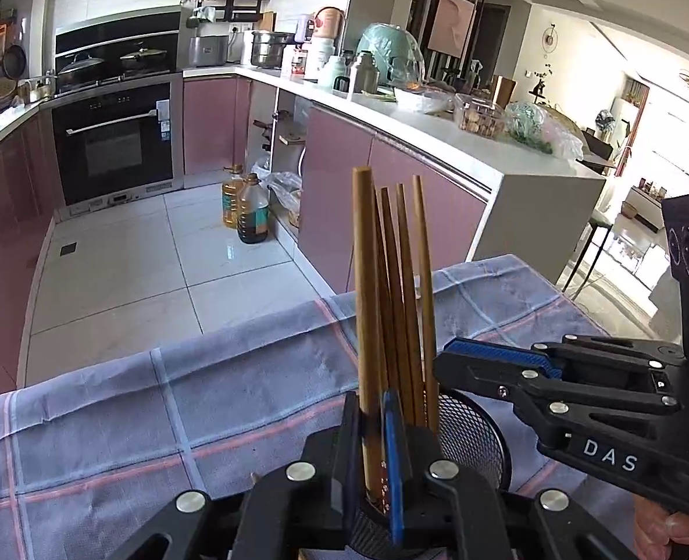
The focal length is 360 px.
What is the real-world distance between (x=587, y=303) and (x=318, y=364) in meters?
2.591

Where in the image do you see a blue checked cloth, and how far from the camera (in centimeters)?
(106, 428), 21.6 centimeters

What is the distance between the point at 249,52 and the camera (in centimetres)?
182.9

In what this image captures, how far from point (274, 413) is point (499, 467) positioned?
0.172 meters

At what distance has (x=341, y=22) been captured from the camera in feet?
4.465

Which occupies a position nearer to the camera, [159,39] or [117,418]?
[117,418]

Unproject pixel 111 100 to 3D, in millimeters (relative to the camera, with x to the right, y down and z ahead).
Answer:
(-1338, -1046, 1530)

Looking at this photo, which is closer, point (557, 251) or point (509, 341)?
point (509, 341)

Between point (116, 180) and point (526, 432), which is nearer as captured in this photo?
point (526, 432)

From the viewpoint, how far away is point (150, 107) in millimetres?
1692

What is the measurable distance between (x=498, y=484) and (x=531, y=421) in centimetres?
6.1

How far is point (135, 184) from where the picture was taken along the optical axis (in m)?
1.933

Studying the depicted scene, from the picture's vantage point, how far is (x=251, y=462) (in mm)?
227

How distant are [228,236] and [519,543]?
1.848 meters

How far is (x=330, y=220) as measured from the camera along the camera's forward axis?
1257 mm

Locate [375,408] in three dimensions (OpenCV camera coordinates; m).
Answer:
(0.010, 0.041, 0.111)

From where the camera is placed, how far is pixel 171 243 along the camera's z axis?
66.02 inches

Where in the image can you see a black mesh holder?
(475, 440)

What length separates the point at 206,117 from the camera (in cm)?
192.7
